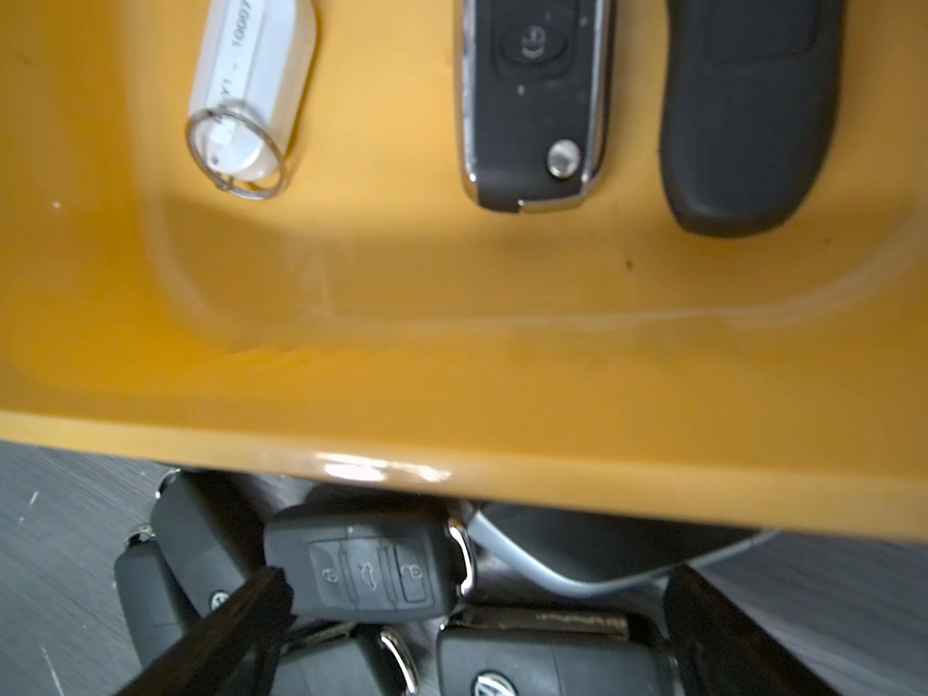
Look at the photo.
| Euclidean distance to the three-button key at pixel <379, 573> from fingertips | 3.9 centimeters |
